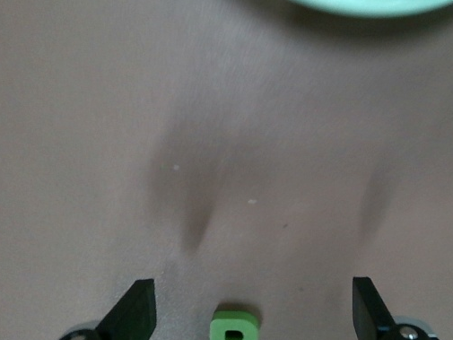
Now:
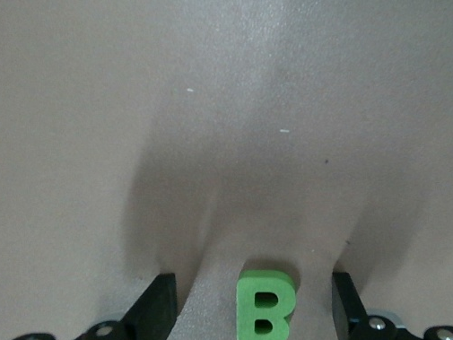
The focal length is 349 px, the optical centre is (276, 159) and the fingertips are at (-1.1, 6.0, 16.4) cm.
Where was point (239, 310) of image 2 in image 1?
out of view
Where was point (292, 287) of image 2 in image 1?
[255, 326]
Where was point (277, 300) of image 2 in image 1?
[243, 336]
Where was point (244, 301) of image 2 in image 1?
[216, 337]
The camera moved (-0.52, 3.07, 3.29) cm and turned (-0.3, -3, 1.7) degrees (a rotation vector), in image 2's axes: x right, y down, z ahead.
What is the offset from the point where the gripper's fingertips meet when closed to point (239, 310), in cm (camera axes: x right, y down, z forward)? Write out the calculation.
Same point in image 1: out of view, so can't triangulate
Depth by eye ≈ 14.5 cm
Right of the camera = (x - centre x) * depth / focal length = (239 - 276) * 14.5 / 349 = -1.5 cm
Down from the camera = (y - centre y) * depth / focal length = (310 - 159) * 14.5 / 349 = 6.3 cm
From the fingertips = (right, down, depth) - fingertips = (-1.5, 6.3, 14.5) - (-1.1, 6.0, 16.4) = (-0.4, 0.3, -1.9) cm
Between the fingers? yes
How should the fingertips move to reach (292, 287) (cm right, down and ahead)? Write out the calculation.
Same point in image 1: (255, 326)
Lens distortion: small
Corrected for the turn = (255, 326) rotated by (0.3, 3, -1.7) degrees = (278, 324)
Parallax in y = 324 - 287 = 37 px
Pixels from centre = 324 - 159 = 165 px
Depth = (focal length * move down - pixels from centre * move ahead) / parallax = (349 * 3.07 - 165 * 3.29) / 37 = (1071.43 - 542.85) / 37 = 528.58 / 37 = 14.3 cm
Right of the camera = (x - centre x) * depth / focal length = (292 - 276) * 14.3 / 349 = 0.7 cm
Down from the camera = (y - centre y) * depth / focal length = (287 - 159) * 14.3 / 349 = 5.2 cm
From the fingertips = (right, down, depth) - fingertips = (0.7, 5.2, 14.3) - (-1.1, 6.0, 16.4) = (1.8, -0.8, -2.1) cm
Between the fingers? yes
